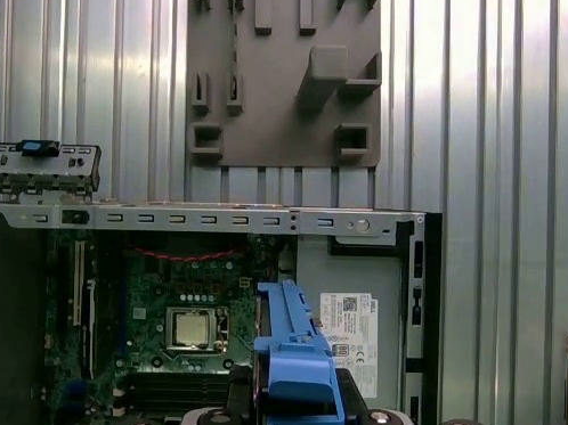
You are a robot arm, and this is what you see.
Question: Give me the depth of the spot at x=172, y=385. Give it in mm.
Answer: Roughly 468 millimetres

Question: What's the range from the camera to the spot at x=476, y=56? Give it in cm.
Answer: Roughly 49.9 centimetres

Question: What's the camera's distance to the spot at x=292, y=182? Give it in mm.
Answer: Roughly 489 millimetres

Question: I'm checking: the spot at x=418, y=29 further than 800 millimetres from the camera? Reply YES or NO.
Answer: NO

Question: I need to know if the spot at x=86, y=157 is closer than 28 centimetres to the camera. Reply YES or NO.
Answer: NO

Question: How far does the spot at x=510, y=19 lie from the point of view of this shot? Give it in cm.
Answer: Roughly 50.0 centimetres

